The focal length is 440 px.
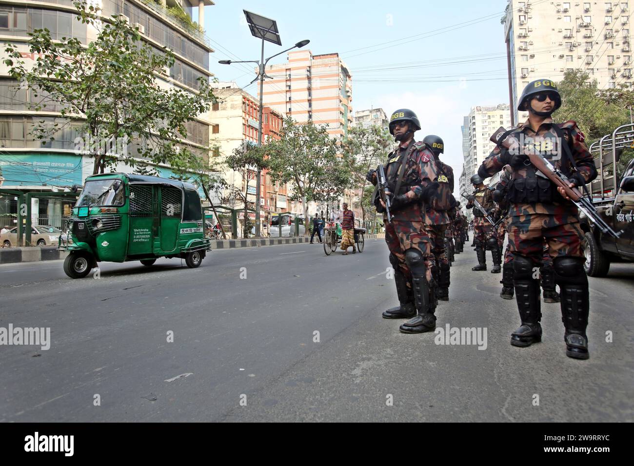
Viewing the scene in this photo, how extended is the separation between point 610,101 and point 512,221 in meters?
34.8

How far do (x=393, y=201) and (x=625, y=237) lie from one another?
4144 millimetres

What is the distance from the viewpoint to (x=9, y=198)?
590 inches

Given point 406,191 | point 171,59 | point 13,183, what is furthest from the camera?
point 13,183

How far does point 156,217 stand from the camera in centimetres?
971

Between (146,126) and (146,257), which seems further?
(146,126)

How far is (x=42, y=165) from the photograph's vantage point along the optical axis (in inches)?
1110

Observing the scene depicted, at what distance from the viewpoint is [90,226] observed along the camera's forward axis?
8.58 meters

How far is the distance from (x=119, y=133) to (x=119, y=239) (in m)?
5.52

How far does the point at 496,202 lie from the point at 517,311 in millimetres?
1440

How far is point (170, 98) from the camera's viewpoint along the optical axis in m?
14.1

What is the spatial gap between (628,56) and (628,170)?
88652mm

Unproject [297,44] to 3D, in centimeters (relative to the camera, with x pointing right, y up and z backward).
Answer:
(-115, 1126, -2620)

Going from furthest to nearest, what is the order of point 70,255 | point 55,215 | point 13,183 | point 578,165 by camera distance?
point 13,183 → point 55,215 → point 70,255 → point 578,165

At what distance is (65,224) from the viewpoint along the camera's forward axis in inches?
364

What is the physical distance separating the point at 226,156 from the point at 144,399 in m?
41.6

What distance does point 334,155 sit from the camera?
120 ft

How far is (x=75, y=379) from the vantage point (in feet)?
9.43

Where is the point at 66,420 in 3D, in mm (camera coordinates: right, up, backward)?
(-1299, -974, -2277)

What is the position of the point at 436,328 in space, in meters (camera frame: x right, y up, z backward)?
(1.12, -0.89, -4.12)

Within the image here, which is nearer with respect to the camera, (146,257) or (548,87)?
(548,87)

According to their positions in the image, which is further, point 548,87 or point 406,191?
point 406,191

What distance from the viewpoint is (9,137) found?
2831 centimetres
